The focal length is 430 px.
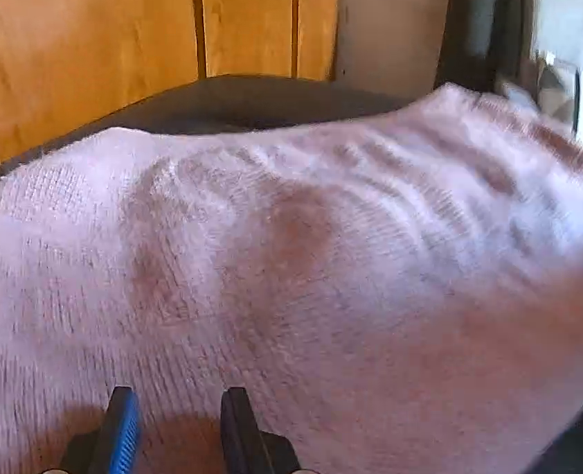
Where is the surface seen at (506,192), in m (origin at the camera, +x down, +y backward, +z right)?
(-0.031, -0.251, 0.142)

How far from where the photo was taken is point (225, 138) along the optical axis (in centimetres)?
25.9

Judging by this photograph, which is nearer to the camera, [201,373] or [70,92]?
[201,373]

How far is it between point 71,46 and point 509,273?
0.445m

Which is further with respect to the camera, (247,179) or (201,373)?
(247,179)

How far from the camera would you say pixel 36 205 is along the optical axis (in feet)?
0.511

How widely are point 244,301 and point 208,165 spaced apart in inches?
3.85

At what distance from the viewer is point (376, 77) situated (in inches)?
45.81

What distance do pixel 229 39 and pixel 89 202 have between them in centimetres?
57.9

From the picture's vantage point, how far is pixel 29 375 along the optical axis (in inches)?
4.11

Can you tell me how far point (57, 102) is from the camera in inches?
15.21

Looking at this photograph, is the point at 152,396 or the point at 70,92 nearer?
the point at 152,396

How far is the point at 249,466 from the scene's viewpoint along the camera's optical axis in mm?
81

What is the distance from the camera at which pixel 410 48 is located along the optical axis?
1081 mm

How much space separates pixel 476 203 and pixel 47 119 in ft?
1.313

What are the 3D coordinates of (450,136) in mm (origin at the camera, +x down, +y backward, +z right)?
(-76, -300, 123)

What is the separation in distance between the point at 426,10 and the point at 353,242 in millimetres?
1107

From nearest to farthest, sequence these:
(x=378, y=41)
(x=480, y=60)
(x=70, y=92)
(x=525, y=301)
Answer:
(x=525, y=301)
(x=70, y=92)
(x=480, y=60)
(x=378, y=41)

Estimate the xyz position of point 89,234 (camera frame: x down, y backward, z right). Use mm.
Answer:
(-2, -165, -84)

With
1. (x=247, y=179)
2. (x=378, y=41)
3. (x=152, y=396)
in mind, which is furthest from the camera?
(x=378, y=41)

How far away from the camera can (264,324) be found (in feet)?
0.493

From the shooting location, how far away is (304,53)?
0.954m

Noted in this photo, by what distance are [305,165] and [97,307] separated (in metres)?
0.137
